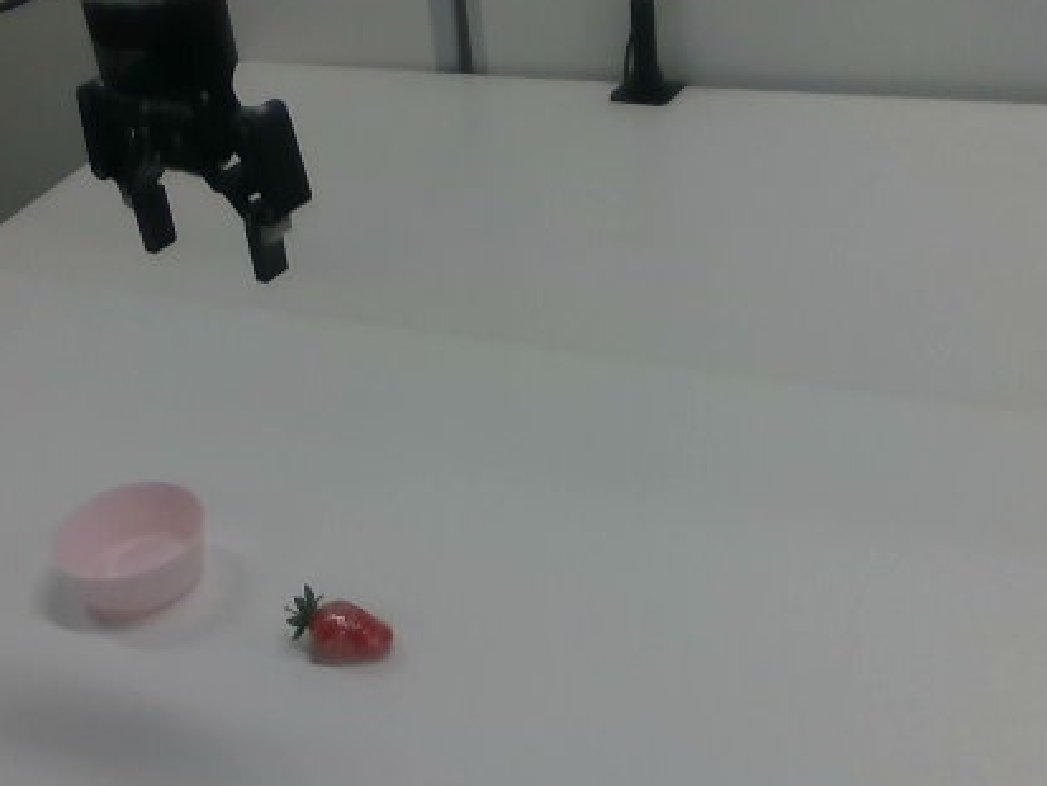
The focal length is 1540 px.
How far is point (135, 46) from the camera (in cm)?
79.8
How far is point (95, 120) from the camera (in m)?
0.887
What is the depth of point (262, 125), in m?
0.811
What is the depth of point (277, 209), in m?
0.828
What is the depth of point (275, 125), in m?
0.819
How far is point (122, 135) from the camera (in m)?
0.904
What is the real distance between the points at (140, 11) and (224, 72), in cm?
5.3
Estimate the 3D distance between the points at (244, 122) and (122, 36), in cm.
7.6
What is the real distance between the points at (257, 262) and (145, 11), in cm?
14.9
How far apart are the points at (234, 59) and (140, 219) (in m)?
0.127
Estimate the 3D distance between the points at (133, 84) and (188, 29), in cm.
4.3
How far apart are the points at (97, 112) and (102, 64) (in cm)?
6.8
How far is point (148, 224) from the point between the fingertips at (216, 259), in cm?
4.8
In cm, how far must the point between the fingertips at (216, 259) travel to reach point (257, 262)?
5.0
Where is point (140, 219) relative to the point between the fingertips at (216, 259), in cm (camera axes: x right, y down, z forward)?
-4.6, -2.5, 0.6
